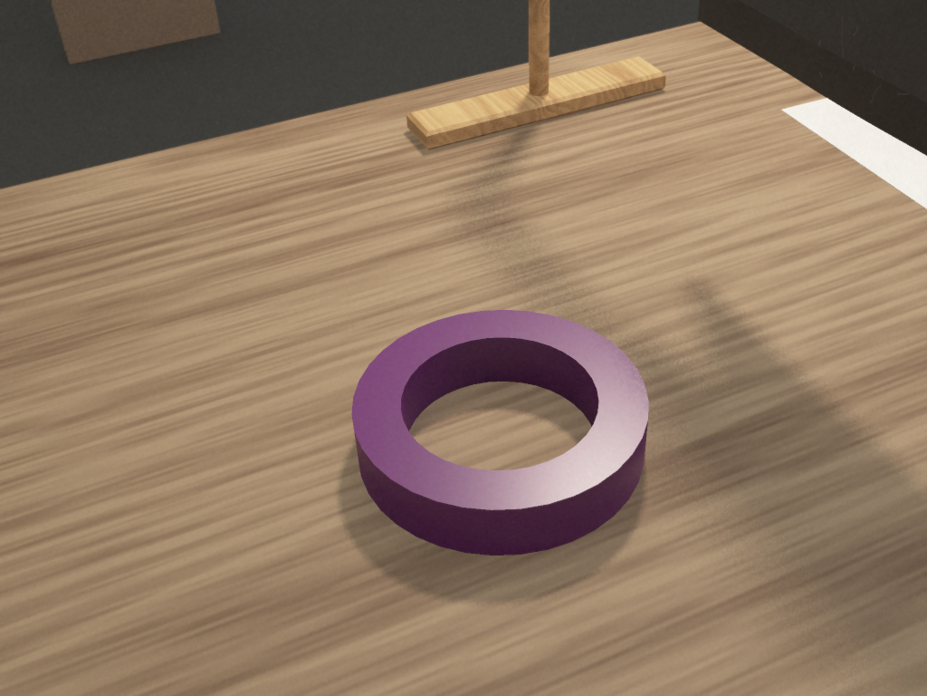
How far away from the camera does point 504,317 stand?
0.450 meters

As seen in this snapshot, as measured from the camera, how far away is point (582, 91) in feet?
2.093

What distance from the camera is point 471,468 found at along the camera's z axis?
38.2 centimetres

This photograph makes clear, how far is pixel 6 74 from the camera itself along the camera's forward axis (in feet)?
9.325

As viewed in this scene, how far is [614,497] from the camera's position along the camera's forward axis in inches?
15.21

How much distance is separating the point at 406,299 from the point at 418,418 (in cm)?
8.3

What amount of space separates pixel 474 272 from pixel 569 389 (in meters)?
0.103

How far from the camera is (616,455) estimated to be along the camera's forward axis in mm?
384

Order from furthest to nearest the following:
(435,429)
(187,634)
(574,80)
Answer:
(574,80), (435,429), (187,634)

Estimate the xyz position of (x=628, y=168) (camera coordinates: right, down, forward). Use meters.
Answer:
(0.091, -0.099, 0.589)

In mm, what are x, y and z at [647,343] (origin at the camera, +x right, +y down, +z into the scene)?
(81, -2, 470)

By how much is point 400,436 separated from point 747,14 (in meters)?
0.236

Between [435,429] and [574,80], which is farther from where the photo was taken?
[574,80]

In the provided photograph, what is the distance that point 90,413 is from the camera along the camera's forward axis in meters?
0.450

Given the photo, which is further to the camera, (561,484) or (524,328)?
(524,328)

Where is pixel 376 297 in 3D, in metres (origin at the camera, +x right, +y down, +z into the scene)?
(-0.041, -0.024, 0.505)

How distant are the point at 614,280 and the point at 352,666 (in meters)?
0.236

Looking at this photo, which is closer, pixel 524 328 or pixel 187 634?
pixel 187 634

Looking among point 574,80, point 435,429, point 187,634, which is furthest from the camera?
point 574,80

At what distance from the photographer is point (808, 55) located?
16.91 inches

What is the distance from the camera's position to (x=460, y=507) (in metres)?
0.368

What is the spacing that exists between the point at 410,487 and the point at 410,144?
0.972 ft

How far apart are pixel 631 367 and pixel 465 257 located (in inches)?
5.34
